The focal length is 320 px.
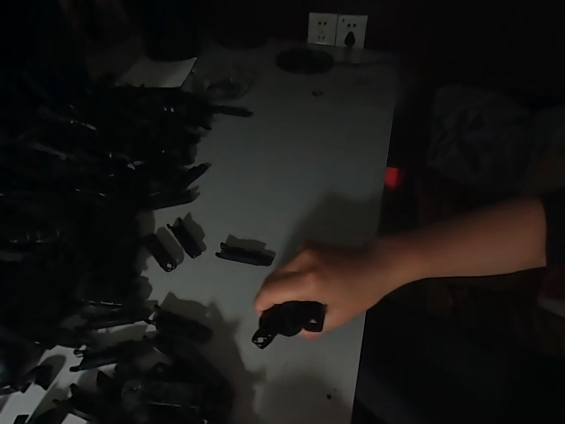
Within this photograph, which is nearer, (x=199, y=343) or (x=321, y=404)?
(x=321, y=404)

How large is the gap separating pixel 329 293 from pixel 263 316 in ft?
0.195

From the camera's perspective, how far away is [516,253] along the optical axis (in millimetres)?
305

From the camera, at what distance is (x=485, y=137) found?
0.767 meters

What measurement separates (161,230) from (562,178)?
78.5 cm

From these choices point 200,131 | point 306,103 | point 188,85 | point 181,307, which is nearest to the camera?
point 181,307

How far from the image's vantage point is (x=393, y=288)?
0.287 m

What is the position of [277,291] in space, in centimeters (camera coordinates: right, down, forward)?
(-0.4, 6.6, 26.3)

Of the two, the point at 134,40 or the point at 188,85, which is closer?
the point at 188,85

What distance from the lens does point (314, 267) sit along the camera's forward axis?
25.9 cm

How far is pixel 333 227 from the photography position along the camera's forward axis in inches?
18.14

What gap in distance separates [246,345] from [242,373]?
26 mm

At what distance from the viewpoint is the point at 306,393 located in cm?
27.5

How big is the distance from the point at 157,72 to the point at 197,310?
645 millimetres

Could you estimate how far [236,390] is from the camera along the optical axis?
27.1 centimetres

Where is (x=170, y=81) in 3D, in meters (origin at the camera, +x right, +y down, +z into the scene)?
(-0.263, -0.306, 0.745)

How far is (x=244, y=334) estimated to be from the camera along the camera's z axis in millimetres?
311

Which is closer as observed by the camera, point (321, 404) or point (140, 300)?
point (321, 404)

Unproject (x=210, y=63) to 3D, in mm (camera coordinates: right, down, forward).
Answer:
(-216, -441, 949)

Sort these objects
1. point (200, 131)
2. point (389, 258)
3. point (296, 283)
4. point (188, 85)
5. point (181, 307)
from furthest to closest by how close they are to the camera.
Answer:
1. point (188, 85)
2. point (200, 131)
3. point (181, 307)
4. point (389, 258)
5. point (296, 283)

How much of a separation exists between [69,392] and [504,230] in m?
0.415

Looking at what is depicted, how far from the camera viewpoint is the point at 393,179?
4.138 ft

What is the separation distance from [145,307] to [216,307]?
7.1cm
